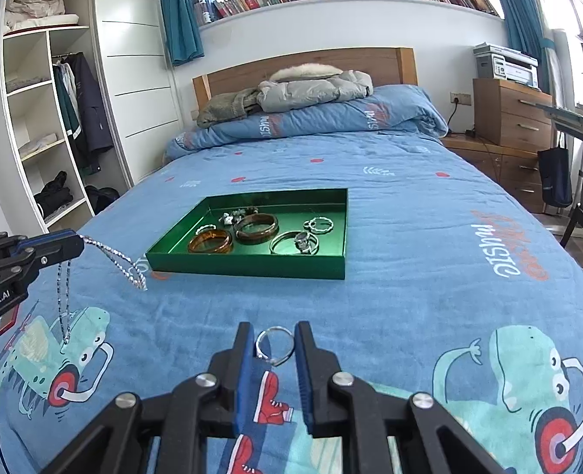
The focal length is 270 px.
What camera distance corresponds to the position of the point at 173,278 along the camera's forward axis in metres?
0.361

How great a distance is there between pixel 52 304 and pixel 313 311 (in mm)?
503

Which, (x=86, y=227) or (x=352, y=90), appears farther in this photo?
(x=352, y=90)

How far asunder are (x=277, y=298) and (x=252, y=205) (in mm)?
280

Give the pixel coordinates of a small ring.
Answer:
(274, 348)

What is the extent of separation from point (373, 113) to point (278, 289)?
1186 millimetres

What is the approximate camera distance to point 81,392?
20.0 centimetres

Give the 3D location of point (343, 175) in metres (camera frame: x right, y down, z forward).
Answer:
(0.133, -0.159, 0.661)

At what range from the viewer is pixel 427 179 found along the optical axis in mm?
587

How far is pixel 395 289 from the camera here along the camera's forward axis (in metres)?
0.284

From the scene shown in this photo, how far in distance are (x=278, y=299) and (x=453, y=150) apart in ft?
4.865

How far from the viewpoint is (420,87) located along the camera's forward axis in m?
1.444

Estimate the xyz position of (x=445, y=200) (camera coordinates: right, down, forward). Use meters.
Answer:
(0.312, -0.079, 0.471)

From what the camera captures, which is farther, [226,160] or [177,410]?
[226,160]

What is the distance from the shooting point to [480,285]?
0.853ft

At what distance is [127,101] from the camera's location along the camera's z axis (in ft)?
4.313

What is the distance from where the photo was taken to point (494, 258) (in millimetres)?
295
